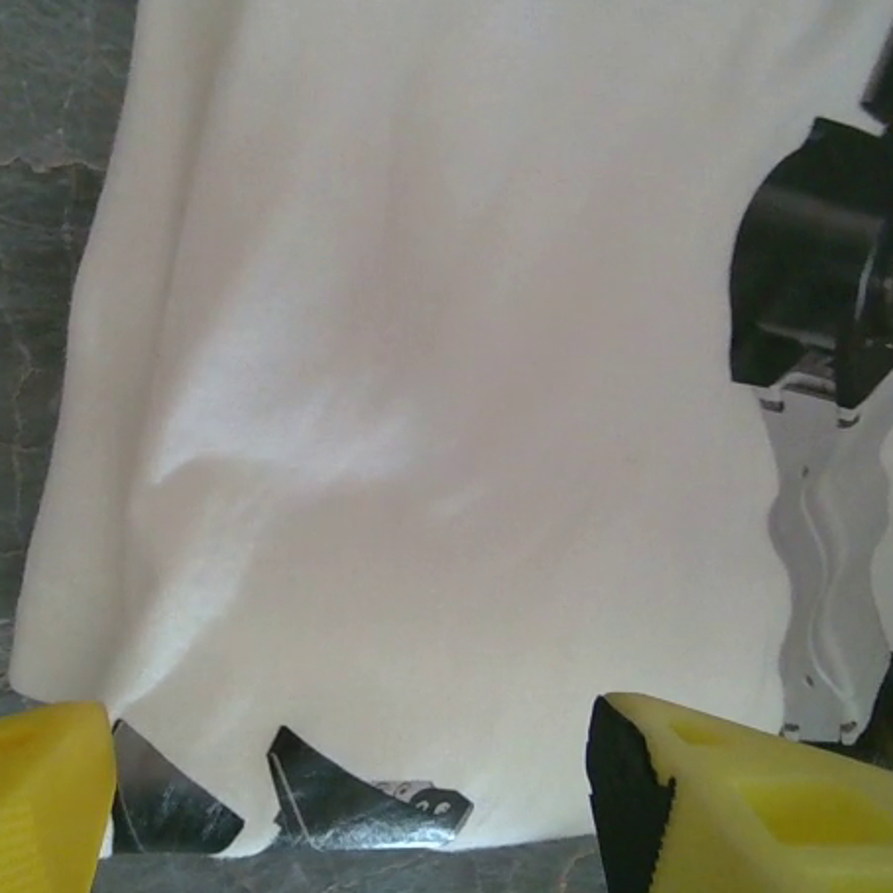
**Question:** How deep is the white cloth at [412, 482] relative to the fingertips, in the gripper's pointing direction, in millimetres?
**Answer:** roughly 86 millimeters

**Question:** Sideways adjustment for the white cloth, in millimetres?
**Answer:** 14 millimeters to the right

